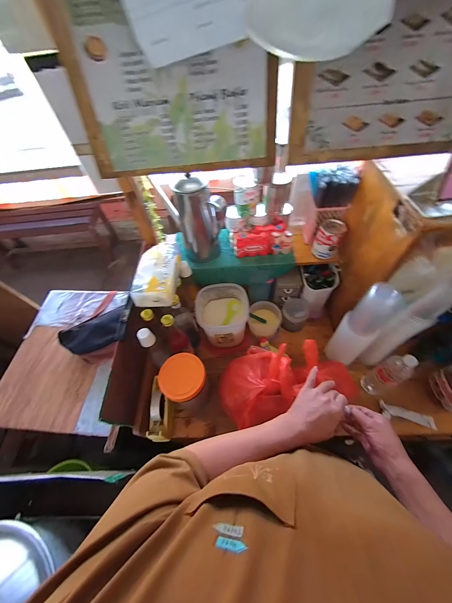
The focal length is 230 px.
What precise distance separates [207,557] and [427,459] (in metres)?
1.558

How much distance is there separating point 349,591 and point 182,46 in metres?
0.491

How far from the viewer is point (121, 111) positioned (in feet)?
1.369

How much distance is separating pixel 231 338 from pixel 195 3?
27.89 inches

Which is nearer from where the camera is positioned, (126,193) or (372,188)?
(372,188)

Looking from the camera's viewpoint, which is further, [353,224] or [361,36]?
[353,224]

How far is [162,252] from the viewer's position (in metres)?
0.664

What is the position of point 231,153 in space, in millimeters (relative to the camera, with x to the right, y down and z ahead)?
(11, -286, 451)

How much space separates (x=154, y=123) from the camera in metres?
0.423

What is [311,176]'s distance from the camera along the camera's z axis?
2.279 feet

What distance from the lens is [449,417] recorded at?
2.364 ft

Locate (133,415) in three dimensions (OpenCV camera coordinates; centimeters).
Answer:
(-25.5, 31.5, 64.4)

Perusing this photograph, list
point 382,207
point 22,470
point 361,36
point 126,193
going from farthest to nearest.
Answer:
point 22,470, point 126,193, point 382,207, point 361,36

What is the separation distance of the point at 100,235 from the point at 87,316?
133.0 cm

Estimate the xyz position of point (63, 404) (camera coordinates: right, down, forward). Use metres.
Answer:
(-0.610, 0.389, 0.876)

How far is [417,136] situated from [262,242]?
42.1 cm

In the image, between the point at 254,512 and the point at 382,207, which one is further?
the point at 382,207

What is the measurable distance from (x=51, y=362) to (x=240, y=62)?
1.125 metres

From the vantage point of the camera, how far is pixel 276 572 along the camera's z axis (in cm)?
17.9

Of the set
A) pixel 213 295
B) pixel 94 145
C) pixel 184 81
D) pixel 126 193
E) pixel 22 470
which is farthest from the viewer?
pixel 22 470

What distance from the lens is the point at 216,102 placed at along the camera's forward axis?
16.07 inches

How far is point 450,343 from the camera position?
26.90 inches

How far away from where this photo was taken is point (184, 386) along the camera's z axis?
607 millimetres
